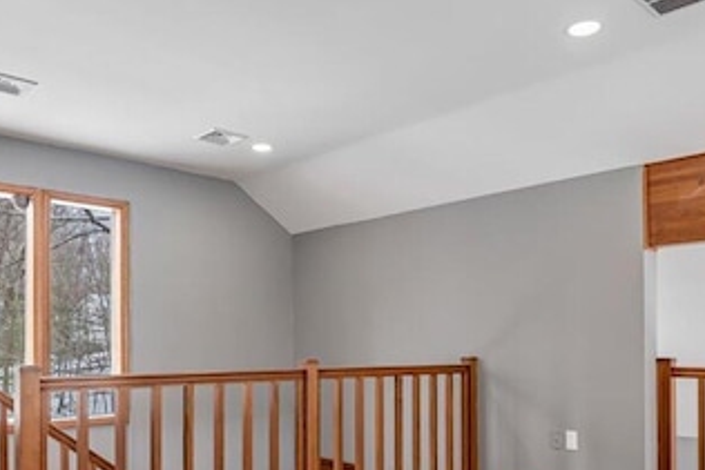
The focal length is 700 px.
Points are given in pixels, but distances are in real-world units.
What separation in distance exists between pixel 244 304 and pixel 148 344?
103cm

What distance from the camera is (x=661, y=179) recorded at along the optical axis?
434 centimetres

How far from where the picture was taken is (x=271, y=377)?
3682 millimetres

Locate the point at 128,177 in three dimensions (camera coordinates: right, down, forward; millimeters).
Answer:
(-1749, -433, 5466)

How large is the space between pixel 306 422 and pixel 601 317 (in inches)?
78.9

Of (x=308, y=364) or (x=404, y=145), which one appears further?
(x=404, y=145)

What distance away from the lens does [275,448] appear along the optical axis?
366 cm

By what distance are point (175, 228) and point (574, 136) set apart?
3127 mm

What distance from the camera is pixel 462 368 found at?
493cm

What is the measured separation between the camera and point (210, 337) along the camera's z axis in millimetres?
5826

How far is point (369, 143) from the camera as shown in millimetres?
5074

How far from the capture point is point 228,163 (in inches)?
220

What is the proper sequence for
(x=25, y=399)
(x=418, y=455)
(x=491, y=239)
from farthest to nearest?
1. (x=491, y=239)
2. (x=418, y=455)
3. (x=25, y=399)

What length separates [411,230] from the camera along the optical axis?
5.68 metres

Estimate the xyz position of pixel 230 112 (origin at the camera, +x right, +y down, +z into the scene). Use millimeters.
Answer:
(-758, -737, 4417)

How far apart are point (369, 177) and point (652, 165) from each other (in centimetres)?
199

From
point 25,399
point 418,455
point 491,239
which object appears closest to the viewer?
point 25,399

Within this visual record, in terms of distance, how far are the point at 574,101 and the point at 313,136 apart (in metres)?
1.75

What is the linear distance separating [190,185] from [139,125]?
1.27 metres

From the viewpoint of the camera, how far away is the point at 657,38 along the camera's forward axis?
3.43 metres

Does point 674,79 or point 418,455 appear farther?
point 418,455

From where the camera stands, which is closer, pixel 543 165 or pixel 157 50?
pixel 157 50

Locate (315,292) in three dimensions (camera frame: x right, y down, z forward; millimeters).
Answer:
(-346, 546, 6370)
